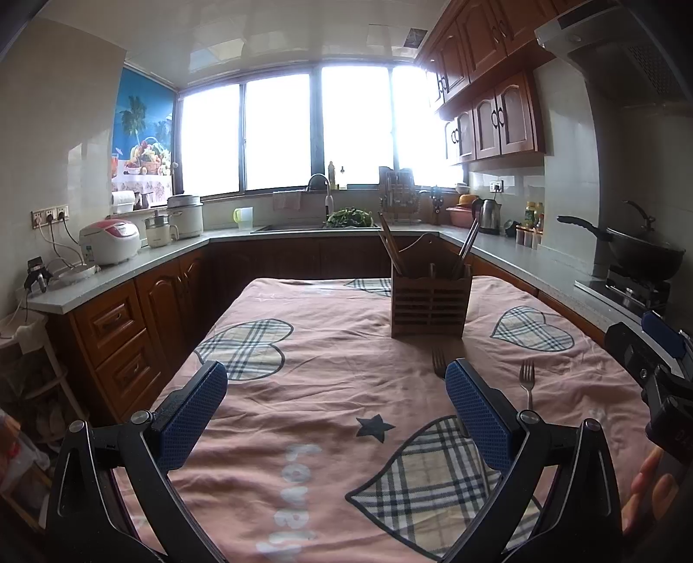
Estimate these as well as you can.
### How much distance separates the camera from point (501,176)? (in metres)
1.488 m

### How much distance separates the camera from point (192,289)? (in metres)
1.363 m

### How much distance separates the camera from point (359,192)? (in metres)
1.947 m

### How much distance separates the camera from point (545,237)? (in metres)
0.879 m

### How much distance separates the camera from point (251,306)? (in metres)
0.613 m

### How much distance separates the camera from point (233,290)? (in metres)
1.639 m

